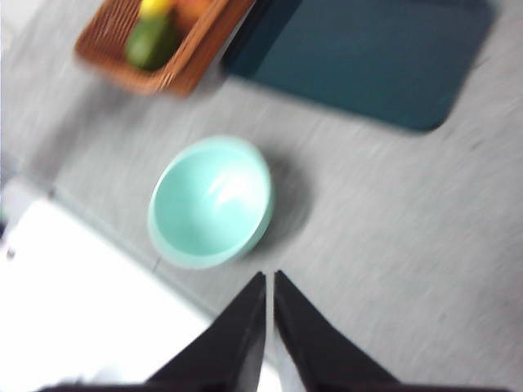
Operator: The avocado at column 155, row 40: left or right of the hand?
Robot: Left
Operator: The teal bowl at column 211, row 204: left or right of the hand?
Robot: Left
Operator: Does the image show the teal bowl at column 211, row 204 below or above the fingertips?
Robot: Above
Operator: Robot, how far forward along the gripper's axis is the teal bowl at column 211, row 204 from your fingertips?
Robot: Roughly 10.0 in
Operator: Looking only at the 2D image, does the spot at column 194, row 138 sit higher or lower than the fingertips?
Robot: Higher
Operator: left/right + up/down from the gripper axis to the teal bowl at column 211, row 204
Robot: 2.4 in to the left / 3.1 in down
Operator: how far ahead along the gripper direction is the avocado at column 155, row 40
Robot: Roughly 15.3 in
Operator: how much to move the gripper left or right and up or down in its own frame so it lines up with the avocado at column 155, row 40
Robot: 5.4 in to the left / 3.3 in up
